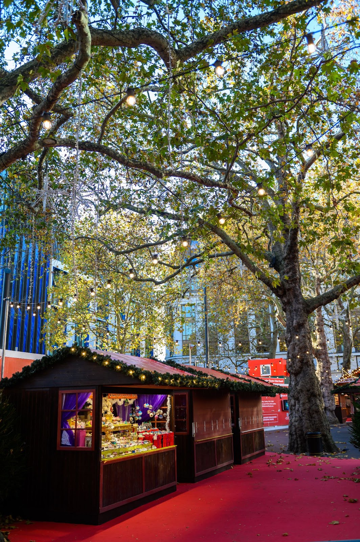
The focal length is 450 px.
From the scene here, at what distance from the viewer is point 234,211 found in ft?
35.1

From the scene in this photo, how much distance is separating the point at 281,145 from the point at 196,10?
128 inches

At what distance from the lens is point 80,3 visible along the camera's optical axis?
5125 millimetres

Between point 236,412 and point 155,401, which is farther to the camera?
point 236,412

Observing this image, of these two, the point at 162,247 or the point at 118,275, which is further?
the point at 118,275

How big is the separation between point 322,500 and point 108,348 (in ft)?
64.0

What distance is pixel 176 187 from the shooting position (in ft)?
43.9

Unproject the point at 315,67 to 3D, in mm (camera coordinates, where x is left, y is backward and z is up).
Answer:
(-2383, -7922, 3568)

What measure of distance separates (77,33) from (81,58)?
0.32 m

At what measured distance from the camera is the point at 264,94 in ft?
29.7

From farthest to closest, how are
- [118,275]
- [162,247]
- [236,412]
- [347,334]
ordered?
[347,334]
[118,275]
[162,247]
[236,412]

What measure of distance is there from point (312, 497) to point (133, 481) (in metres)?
3.41

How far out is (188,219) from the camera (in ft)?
39.0

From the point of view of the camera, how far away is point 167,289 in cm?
2359

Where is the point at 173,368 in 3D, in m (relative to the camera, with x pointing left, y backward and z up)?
(0.16, -11.18, -2.41)

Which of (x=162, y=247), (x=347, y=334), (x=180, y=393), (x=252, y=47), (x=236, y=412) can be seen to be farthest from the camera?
(x=347, y=334)

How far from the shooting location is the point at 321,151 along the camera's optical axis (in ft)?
29.2

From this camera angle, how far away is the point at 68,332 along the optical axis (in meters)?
26.1

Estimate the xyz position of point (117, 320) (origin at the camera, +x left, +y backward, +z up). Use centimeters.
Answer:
(356, -2567, -284)

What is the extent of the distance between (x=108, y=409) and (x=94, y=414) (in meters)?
1.25

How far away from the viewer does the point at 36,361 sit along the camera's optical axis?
8.53 m

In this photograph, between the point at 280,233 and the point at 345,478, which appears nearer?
the point at 345,478

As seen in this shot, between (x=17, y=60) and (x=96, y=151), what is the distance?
244 centimetres
